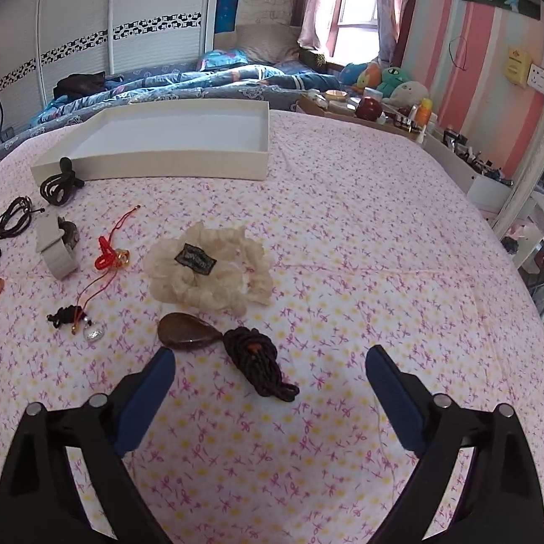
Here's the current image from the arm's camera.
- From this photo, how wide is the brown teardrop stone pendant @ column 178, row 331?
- Probably around 0.8 in.
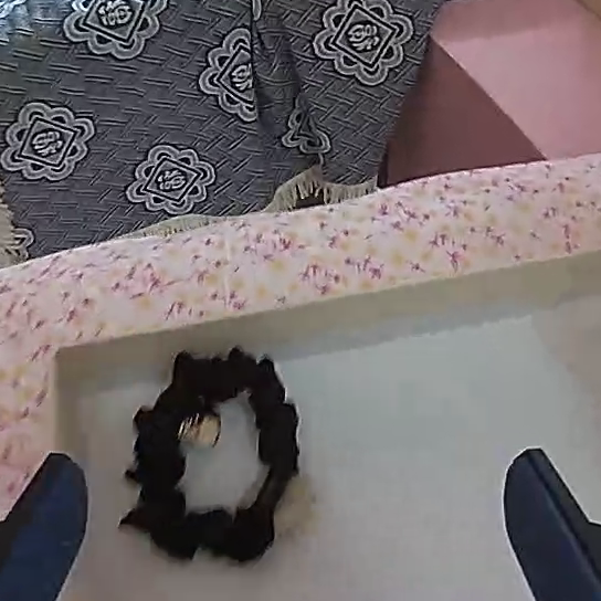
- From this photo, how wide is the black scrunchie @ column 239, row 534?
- Probably around 2.0 in.
